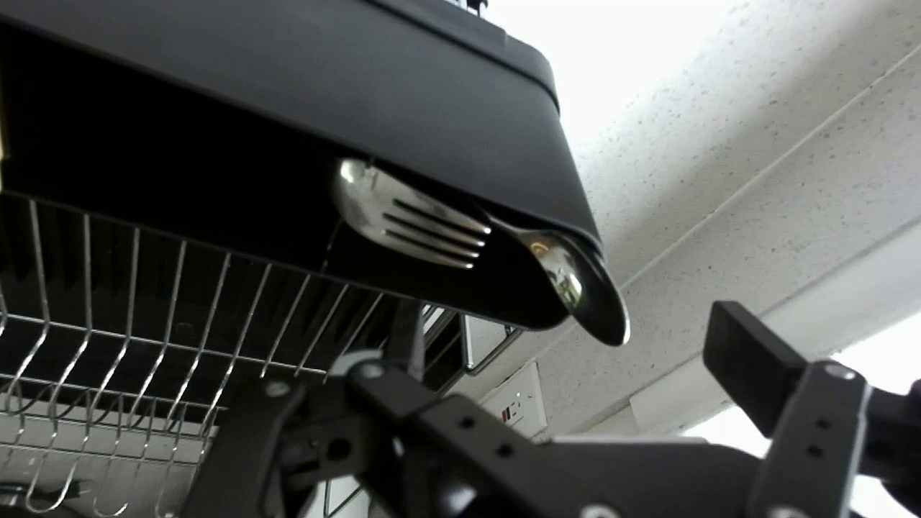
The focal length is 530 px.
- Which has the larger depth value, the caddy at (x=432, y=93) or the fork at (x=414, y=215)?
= caddy
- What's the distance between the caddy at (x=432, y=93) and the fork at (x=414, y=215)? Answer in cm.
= 5.6
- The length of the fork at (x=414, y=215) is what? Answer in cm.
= 5.2
